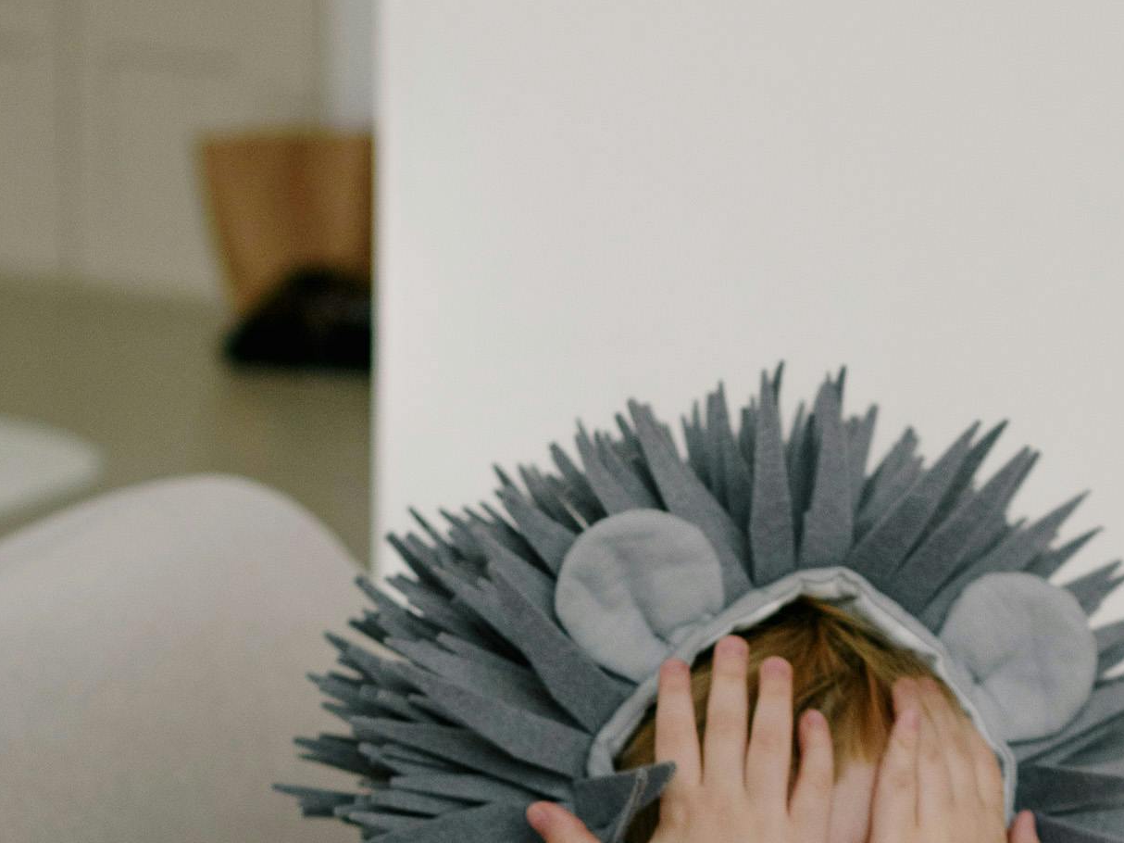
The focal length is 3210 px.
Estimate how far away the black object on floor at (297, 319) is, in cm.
668.8
